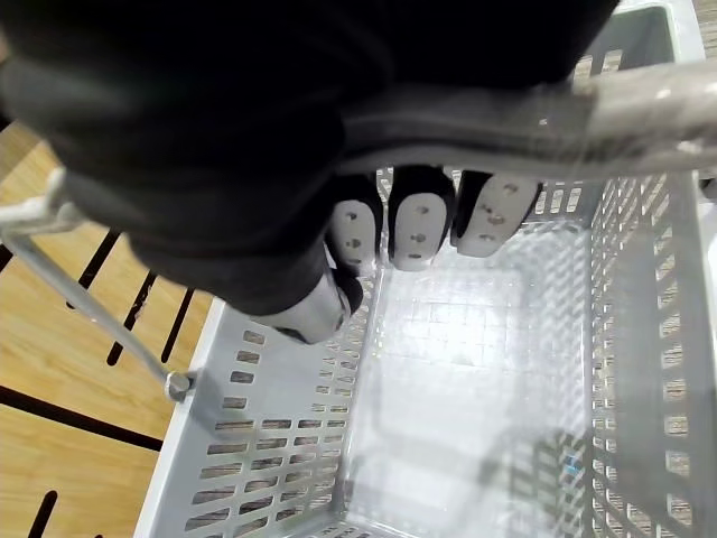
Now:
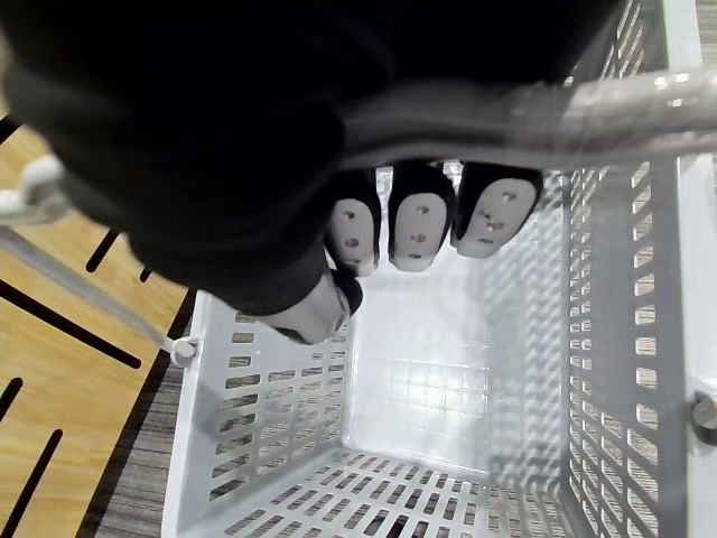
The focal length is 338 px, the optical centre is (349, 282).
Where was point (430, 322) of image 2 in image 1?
[473, 379]
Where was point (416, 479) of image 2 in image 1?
out of view
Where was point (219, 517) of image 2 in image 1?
out of view
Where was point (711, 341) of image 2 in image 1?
out of view
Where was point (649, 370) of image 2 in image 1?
out of view
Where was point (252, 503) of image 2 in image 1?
out of view
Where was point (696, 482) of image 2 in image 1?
out of view
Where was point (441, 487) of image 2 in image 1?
out of view
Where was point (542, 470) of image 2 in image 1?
out of view
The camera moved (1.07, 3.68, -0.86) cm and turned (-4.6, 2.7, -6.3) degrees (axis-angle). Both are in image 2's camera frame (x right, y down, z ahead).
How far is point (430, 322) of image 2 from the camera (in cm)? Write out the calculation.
Match in image 1: (473, 379)
Lens distortion: small
Corrected for the turn = (473, 379) rotated by (4.6, -2.7, 6.3) degrees = (443, 361)
Shift in y = 361 - 322 = 39 px
Pixels from centre = 361 - 282 = 79 px
Depth = (focal length · move down - pixels from centre · move ahead) / shift = (338 · 3.68 - 79 · (-0.86)) / 39 = (1243.84 - (-67.94)) / 39 = 1311.78 / 39 = 33.6 cm
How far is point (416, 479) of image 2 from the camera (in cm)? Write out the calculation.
Match in image 1: out of view, so can't triangulate
Depth by eye ≈ 28.6 cm
